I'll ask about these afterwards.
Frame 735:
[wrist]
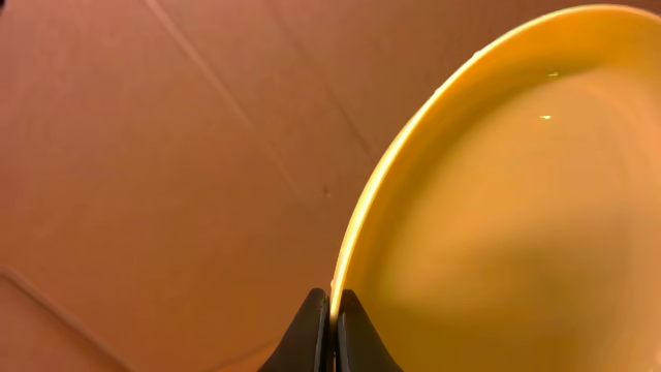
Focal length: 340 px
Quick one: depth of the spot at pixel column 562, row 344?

136 mm

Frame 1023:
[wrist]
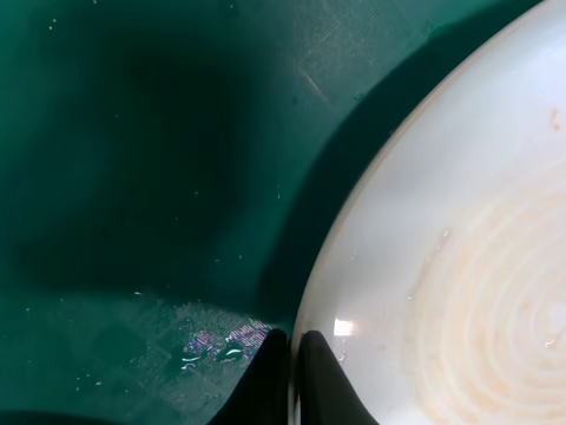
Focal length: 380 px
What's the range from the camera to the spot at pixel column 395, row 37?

85 mm

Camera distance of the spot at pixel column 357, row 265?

97 mm

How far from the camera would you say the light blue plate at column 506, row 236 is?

99 mm

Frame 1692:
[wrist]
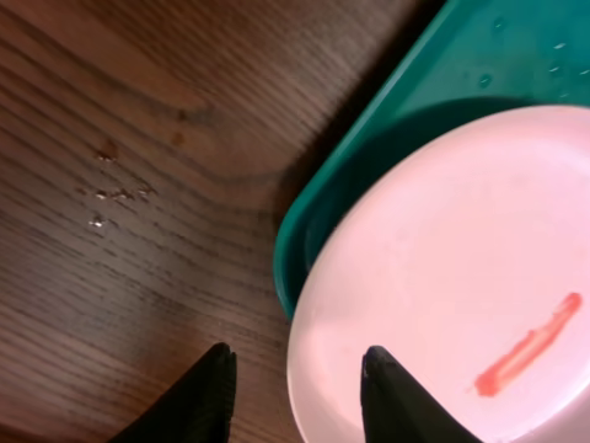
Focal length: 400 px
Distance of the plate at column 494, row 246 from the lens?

165 mm

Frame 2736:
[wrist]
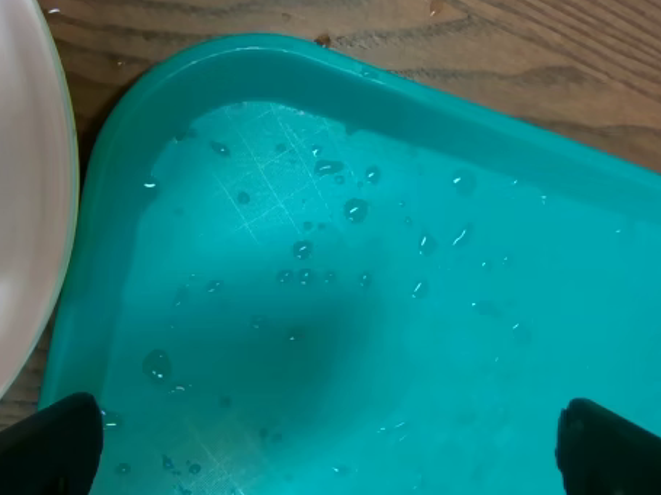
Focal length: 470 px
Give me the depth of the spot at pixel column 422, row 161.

166 mm

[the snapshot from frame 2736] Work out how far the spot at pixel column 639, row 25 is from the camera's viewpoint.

189 mm

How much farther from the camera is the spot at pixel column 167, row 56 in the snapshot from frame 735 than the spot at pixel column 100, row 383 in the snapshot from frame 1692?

314 mm

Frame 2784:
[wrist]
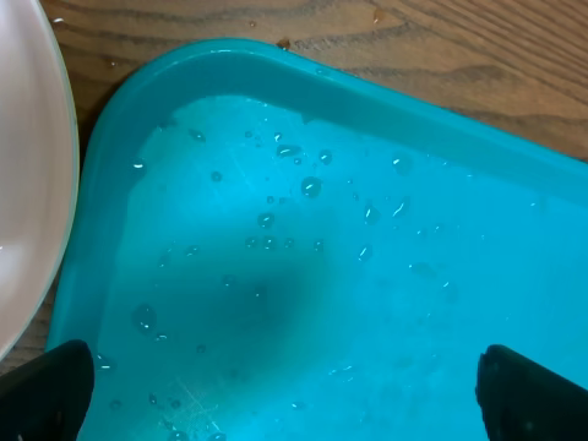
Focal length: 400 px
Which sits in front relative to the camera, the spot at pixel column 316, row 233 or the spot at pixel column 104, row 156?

The spot at pixel column 104, row 156

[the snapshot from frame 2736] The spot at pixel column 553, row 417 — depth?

208 mm

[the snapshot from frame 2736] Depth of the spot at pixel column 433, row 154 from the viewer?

167 mm

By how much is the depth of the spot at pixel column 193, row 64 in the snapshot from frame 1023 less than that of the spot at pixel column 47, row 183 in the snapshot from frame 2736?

36 mm

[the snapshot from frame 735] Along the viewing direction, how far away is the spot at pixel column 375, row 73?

486 mm

